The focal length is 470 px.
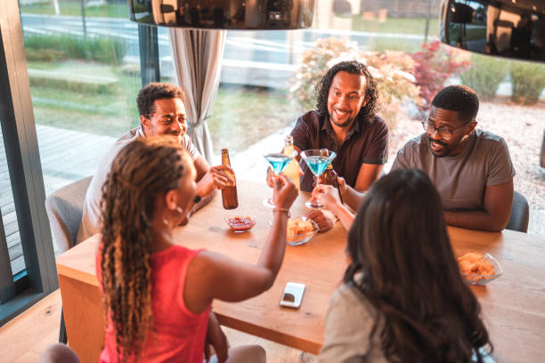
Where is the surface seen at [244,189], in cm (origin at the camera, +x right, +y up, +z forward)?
(-13, -4, 217)

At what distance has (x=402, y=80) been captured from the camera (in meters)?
3.35

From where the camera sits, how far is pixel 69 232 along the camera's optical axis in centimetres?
188

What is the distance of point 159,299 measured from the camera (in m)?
1.09

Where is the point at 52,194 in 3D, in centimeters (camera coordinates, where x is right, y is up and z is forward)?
(-90, -5, 191)

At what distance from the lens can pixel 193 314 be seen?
3.61 feet

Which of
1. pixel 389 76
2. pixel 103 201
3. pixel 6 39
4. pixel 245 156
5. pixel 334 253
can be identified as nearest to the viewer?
pixel 103 201

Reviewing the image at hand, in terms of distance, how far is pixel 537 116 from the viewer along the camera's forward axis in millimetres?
3045

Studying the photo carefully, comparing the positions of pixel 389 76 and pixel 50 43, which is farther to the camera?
pixel 389 76

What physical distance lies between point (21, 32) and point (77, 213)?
969mm

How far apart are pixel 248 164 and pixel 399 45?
64.2 inches

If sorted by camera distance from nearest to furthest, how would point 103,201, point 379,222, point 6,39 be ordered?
point 379,222 < point 103,201 < point 6,39

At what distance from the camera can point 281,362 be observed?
7.09 ft

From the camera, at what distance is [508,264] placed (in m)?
1.59

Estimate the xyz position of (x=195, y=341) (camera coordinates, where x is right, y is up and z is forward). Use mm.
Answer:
(-195, -404, 1184)

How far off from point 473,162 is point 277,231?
1127 millimetres

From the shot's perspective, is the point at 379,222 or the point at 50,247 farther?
the point at 50,247

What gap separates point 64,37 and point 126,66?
531 mm

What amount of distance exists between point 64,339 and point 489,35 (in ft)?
6.44

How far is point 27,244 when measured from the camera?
2.50 meters

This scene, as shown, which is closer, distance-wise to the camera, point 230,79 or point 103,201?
point 103,201

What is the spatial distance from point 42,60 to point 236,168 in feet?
6.54

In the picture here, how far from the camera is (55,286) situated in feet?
8.73
